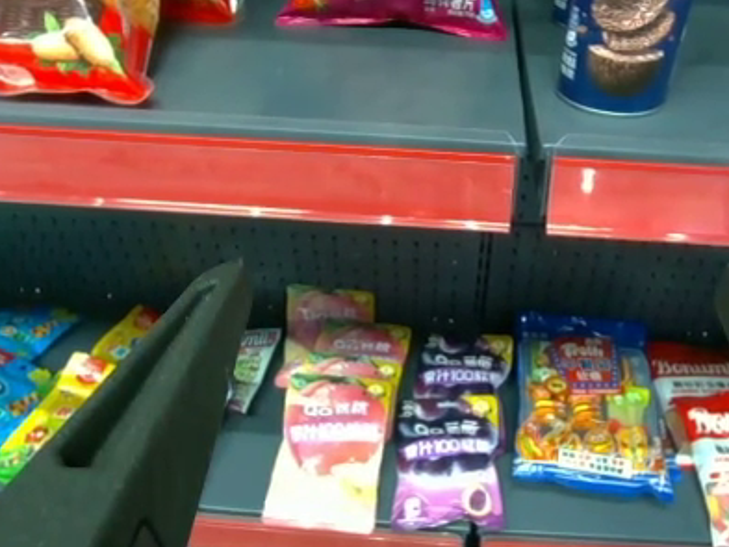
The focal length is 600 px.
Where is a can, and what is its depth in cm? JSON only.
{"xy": [631, 0], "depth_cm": 30.8}
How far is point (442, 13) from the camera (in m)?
0.437
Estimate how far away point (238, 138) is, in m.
0.305
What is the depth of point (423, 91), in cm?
35.5
